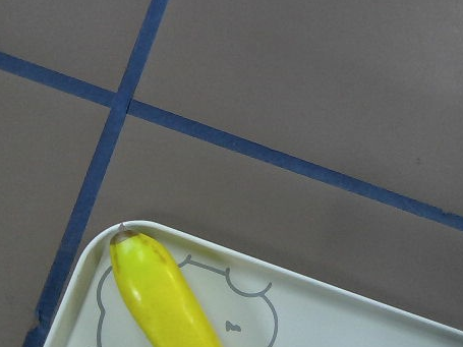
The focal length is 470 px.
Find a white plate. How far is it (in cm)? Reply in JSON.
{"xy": [304, 340], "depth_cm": 30.5}
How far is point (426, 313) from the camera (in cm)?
33.1
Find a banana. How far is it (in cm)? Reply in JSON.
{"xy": [162, 304], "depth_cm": 25.4}
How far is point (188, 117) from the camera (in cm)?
30.3
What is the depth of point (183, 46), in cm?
30.7
